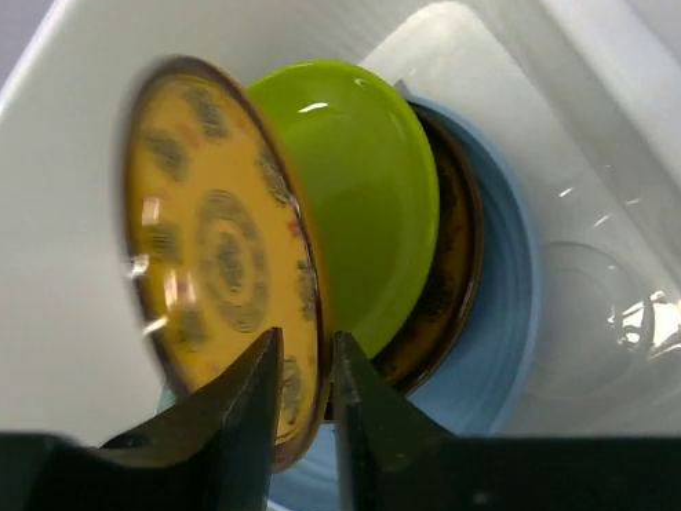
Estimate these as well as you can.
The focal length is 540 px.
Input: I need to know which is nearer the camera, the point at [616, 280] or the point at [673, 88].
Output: The point at [673, 88]
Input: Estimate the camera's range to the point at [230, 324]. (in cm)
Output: 20.0 centimetres
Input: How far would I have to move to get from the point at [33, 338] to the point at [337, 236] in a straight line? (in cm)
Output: 23.3 centimetres
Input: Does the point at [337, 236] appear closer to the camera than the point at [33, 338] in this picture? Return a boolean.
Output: True
